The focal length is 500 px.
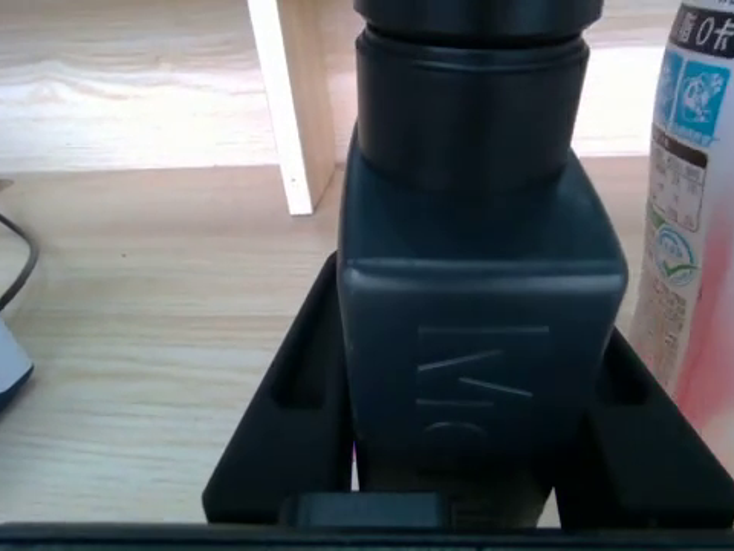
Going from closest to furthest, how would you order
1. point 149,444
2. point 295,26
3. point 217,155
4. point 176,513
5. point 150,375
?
point 176,513
point 149,444
point 150,375
point 295,26
point 217,155

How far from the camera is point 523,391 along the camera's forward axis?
70 millimetres

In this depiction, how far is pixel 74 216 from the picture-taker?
0.433 m

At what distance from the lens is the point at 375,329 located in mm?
65

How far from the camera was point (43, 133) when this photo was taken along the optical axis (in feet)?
1.666

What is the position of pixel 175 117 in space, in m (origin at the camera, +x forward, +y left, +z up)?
(0.471, 0.174, 0.145)

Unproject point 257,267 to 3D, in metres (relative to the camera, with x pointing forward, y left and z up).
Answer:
(0.330, 0.069, 0.006)

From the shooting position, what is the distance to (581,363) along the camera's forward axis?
6.7cm

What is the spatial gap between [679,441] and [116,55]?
50.8 cm

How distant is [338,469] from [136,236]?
36.1 centimetres

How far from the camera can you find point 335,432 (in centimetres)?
7.5

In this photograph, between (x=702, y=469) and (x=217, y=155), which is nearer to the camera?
(x=702, y=469)

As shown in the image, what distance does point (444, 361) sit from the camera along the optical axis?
6.8cm

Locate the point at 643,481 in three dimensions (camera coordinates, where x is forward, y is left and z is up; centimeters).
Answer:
(6.6, -3.8, -2.8)

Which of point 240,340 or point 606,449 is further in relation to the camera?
point 240,340

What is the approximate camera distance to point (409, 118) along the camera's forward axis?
2.57 inches

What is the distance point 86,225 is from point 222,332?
21.2cm

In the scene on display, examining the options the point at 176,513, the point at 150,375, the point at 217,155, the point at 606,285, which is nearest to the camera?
the point at 606,285

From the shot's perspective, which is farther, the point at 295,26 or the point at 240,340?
the point at 295,26

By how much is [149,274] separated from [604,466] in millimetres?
324

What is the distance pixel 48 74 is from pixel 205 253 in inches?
10.62

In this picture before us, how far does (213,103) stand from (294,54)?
133 millimetres

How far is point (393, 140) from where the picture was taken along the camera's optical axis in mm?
69
